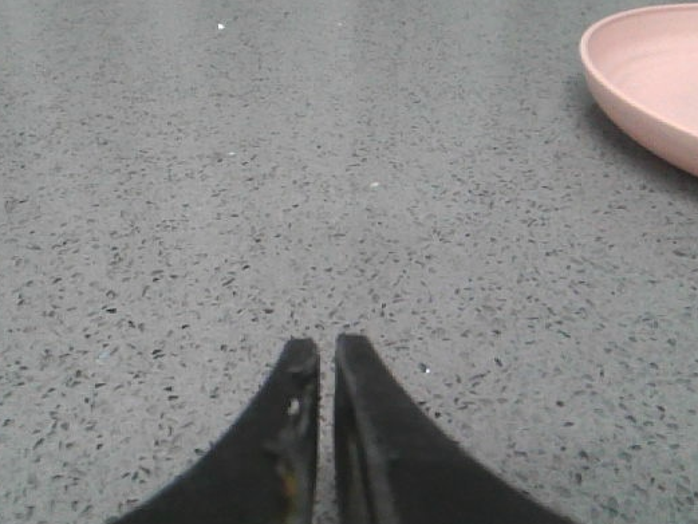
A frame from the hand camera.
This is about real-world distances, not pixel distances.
> How long would a straight line from pixel [572, 456] to pixel [642, 236] be?
Best guess: 10.4 cm.
> If I'm looking through this camera, how far away is pixel [71, 516]?
Looks like 14.4 cm.
> What is the Euclidean distance between pixel [71, 516] and pixel [192, 322]?
My estimate is 6.3 cm.
